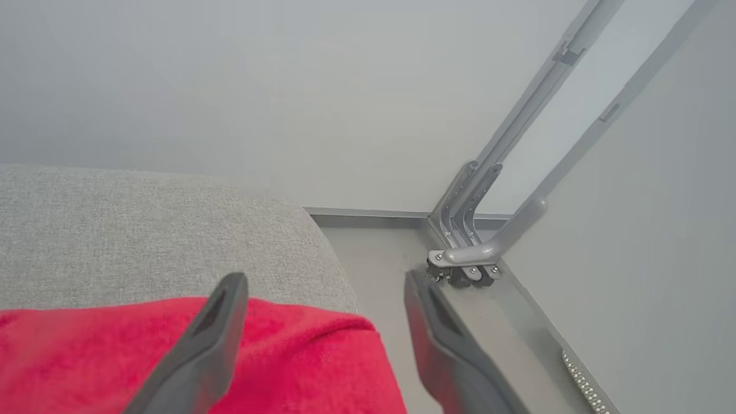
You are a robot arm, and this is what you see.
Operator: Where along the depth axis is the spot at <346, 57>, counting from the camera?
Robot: 56.9 centimetres.
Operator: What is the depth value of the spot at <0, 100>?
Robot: 43.0 centimetres.
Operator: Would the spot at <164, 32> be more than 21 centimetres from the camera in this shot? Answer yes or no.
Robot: Yes.
